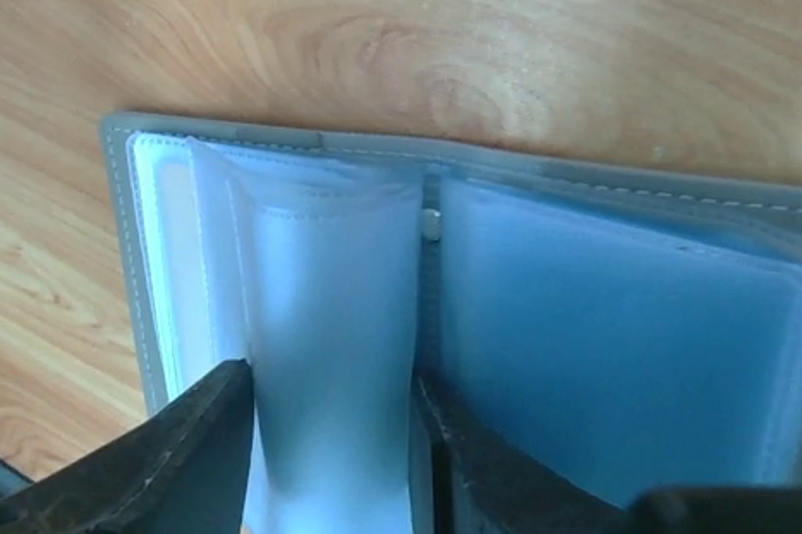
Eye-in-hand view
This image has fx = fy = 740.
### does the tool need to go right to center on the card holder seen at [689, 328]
Yes

